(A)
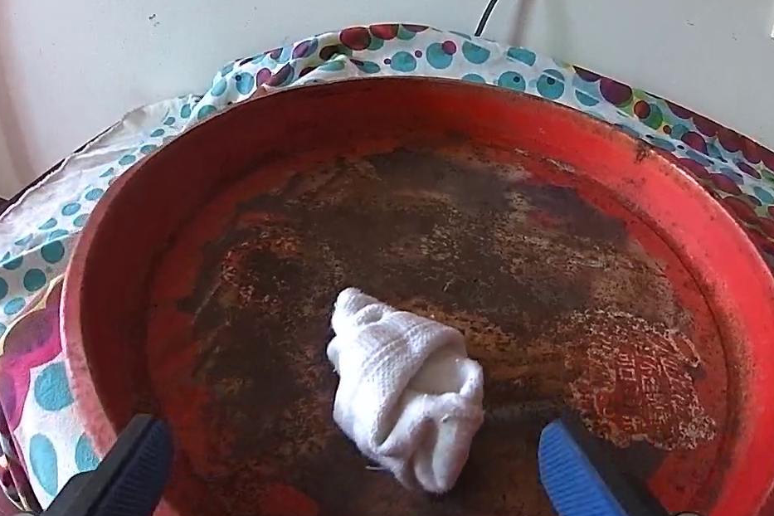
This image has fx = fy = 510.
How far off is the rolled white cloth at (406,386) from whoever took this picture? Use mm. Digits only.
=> 151
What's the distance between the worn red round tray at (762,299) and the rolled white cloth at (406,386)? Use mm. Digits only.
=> 190
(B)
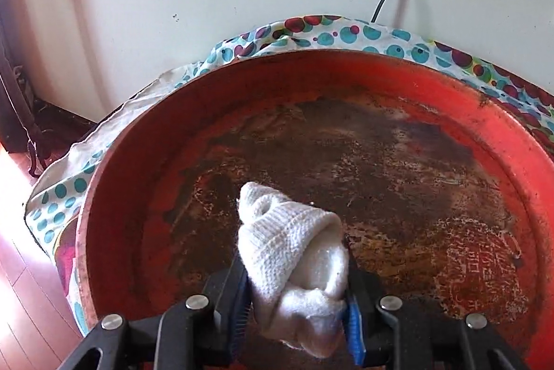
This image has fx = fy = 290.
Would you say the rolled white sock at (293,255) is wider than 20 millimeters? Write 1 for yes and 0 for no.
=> 1
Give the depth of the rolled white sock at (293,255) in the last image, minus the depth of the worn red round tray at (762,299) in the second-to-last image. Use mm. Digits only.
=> -96
